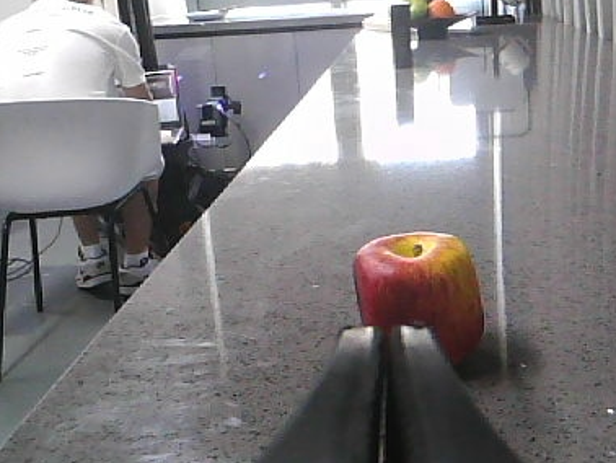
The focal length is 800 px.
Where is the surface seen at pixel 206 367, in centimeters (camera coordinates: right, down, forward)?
(-5.5, 7.4, 45.5)

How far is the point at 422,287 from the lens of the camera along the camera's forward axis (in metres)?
0.390

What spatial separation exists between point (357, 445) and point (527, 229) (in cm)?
55.6

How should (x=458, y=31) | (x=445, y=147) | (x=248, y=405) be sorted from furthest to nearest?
(x=458, y=31) → (x=445, y=147) → (x=248, y=405)

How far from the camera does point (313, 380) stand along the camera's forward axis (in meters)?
0.427

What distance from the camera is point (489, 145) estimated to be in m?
0.913

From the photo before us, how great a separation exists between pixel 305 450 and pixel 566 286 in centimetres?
45.0

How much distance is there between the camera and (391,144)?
97.2 centimetres

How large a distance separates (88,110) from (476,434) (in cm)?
218.3

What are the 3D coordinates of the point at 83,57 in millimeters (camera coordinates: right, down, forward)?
(-642, -504, 2381)

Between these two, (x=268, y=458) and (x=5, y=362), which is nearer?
(x=268, y=458)

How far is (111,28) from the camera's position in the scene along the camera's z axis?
249.1cm

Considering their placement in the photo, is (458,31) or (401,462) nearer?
(401,462)

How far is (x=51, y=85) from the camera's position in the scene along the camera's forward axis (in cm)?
236.2

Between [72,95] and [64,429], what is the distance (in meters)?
2.110

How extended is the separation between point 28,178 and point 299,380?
6.497 feet

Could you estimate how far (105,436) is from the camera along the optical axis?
1.315 feet

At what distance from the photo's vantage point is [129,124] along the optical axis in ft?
7.460

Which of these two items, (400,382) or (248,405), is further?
(248,405)

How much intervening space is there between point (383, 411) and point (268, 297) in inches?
17.35

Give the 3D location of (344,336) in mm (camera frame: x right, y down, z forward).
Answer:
(6, 16, 122)

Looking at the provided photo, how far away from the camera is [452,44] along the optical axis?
2.085 meters

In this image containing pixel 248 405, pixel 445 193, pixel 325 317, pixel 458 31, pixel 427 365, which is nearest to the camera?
pixel 427 365
